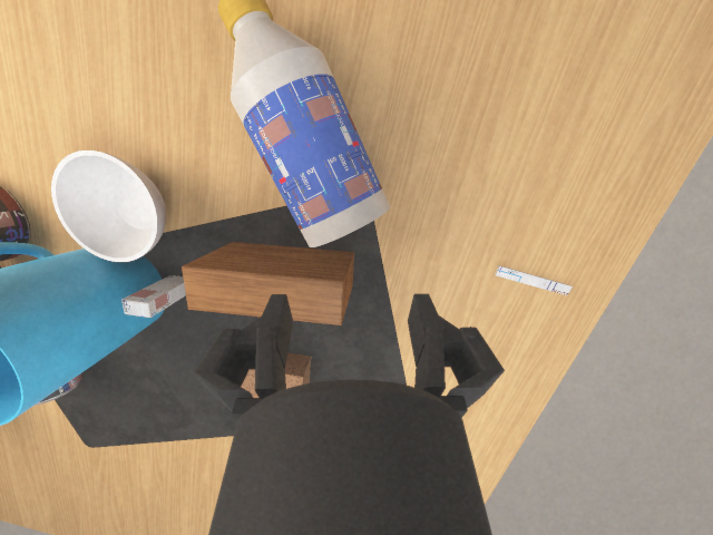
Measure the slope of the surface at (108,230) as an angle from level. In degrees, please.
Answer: 55 deg
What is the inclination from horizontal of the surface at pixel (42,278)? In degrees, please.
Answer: 89 deg
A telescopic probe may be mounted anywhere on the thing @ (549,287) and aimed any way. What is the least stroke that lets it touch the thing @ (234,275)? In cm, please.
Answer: 12.7cm
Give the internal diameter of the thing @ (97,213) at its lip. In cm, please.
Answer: 8.3cm
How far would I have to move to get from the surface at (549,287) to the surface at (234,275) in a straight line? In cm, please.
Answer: 26.2cm
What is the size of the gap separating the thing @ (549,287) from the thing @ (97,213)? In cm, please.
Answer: 29.0cm
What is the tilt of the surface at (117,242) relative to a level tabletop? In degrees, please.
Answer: 59 deg
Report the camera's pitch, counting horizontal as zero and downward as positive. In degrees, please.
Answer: 70 deg
